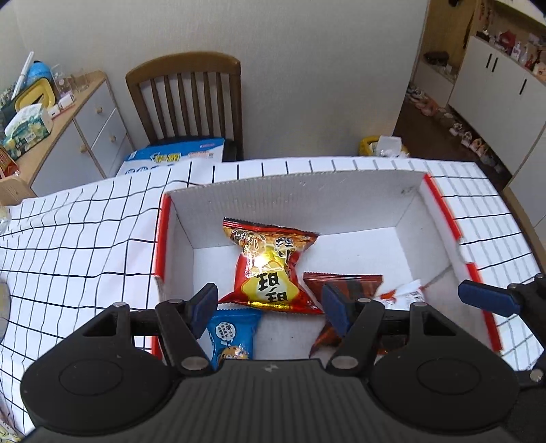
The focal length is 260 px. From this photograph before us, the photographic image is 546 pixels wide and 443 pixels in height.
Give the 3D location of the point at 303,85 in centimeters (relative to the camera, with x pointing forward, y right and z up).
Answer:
(91.2, 13.6, 57.5)

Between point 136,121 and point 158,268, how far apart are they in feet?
3.244

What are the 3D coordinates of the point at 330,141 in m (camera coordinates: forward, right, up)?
(1.178, 0.299, 0.418)

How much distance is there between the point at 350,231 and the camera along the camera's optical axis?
0.320 meters

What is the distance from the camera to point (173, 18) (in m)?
0.603

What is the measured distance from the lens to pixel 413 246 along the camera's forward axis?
0.925ft

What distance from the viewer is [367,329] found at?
7.5 centimetres

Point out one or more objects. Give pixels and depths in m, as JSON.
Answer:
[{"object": "wooden chair", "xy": [188, 99], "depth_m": 0.871}, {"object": "blue cookie pack", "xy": [232, 337], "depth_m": 0.219}, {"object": "white cardboard box", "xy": [307, 194], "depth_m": 0.255}, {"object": "blue carton", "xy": [177, 155], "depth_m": 0.869}]

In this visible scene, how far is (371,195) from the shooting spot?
0.265 meters

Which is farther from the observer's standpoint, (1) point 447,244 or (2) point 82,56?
(2) point 82,56

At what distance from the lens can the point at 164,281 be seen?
18.6 cm

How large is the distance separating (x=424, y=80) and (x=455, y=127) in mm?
727

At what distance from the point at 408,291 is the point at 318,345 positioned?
0.127 metres

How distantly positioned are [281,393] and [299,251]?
0.676 ft

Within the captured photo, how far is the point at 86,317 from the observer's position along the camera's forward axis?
9.78 inches

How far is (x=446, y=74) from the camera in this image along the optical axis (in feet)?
5.561

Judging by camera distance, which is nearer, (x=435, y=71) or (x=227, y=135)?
(x=227, y=135)

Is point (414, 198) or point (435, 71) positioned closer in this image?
point (414, 198)
